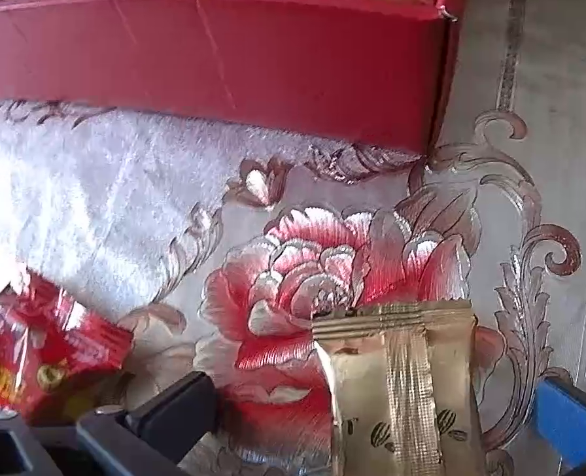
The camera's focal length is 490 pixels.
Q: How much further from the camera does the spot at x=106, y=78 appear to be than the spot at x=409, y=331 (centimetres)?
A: 5.4
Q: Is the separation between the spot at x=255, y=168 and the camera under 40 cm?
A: yes
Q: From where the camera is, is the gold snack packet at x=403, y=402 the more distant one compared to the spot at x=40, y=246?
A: no
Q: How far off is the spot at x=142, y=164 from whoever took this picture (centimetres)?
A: 20.0
